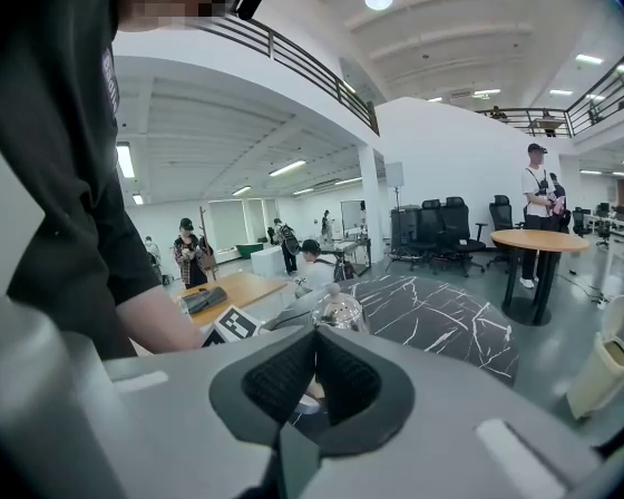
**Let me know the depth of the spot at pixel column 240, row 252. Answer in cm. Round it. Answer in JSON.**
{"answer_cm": 571}

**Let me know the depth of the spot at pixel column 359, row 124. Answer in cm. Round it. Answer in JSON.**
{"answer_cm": 262}

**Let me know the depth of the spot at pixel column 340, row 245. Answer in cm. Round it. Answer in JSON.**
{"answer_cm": 266}

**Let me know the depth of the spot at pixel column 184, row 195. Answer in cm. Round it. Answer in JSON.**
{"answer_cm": 459}

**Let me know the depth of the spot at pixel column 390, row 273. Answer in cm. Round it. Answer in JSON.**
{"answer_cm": 254}

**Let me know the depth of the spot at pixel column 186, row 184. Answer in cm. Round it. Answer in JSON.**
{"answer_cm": 391}

